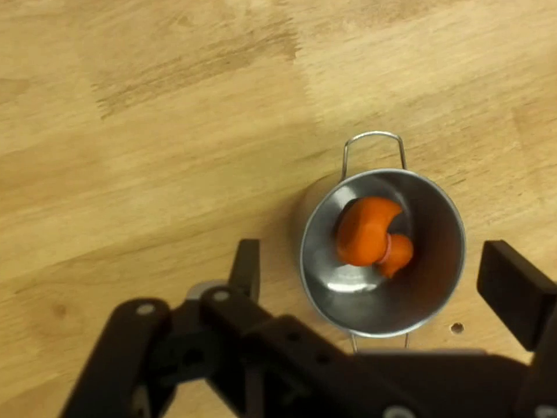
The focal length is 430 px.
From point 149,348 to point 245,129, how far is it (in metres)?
0.204

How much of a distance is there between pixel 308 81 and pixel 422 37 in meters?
0.081

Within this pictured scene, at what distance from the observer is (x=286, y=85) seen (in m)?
0.279

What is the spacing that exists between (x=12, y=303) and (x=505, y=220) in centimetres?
34.7

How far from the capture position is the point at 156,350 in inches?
3.95

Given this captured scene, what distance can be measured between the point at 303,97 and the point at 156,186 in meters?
0.114

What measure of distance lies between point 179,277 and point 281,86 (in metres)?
0.147

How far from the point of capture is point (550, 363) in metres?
0.082

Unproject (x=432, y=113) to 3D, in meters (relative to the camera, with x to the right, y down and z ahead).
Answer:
(0.105, -0.065, 0.288)

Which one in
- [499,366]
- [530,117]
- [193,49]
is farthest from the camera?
[530,117]

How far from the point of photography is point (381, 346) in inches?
12.36

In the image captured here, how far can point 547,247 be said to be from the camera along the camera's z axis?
1.014 feet

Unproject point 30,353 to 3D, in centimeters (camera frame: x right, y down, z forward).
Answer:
(-17.1, 9.9, 29.8)

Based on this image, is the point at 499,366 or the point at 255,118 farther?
the point at 255,118

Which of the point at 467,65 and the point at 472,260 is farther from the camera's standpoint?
the point at 472,260

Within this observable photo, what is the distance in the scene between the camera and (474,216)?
0.302 meters

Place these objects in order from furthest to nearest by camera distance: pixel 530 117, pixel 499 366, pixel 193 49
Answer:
pixel 530 117 → pixel 193 49 → pixel 499 366

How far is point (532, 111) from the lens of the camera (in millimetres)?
292

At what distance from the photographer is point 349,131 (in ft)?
0.940

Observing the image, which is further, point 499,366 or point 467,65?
point 467,65

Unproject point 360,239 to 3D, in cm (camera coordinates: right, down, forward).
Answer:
(5.0, 1.9, 25.9)

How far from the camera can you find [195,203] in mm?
288

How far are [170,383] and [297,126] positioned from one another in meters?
0.202
